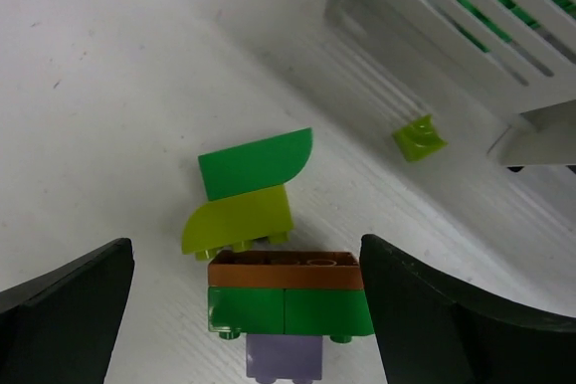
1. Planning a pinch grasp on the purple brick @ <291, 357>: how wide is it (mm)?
18
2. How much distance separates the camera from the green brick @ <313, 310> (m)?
0.158
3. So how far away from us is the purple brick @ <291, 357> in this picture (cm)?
16.0
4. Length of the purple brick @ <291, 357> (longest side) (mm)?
30
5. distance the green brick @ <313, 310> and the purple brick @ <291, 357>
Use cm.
2.2
